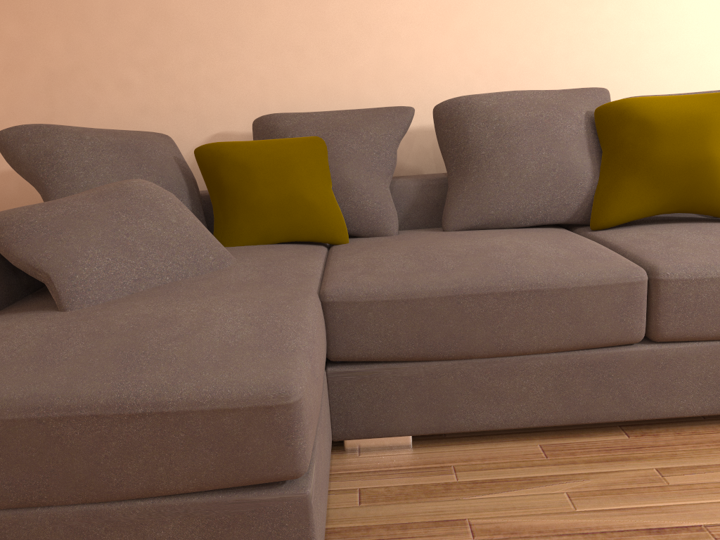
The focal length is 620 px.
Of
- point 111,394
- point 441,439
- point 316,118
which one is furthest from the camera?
point 316,118

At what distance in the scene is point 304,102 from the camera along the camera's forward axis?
3133mm

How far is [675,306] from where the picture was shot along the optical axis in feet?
6.16

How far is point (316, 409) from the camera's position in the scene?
142 cm

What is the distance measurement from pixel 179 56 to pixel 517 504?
2.55 metres

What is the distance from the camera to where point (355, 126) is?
8.98 ft

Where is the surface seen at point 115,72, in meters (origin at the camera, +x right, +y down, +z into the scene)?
(-1.21, -0.98, 3.09)

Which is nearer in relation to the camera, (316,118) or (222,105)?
(316,118)

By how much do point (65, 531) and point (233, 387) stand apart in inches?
19.1

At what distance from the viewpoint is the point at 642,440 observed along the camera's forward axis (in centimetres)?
196

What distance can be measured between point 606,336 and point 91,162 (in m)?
1.93

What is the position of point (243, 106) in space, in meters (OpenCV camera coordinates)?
(-0.59, -0.82, 3.14)

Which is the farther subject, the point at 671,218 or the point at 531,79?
the point at 531,79

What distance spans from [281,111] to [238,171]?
74cm

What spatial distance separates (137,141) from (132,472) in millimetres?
1690

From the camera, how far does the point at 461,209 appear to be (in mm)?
2577

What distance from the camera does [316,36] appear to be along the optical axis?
3058mm

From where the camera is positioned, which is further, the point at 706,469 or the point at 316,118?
the point at 316,118

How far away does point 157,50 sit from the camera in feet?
10.1

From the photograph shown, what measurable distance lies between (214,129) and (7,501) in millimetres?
2214

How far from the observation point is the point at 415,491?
1.78 m

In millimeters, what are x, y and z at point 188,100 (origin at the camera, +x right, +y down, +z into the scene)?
(-859, -852, 3128)

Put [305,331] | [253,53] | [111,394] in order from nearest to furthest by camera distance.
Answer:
[111,394]
[305,331]
[253,53]
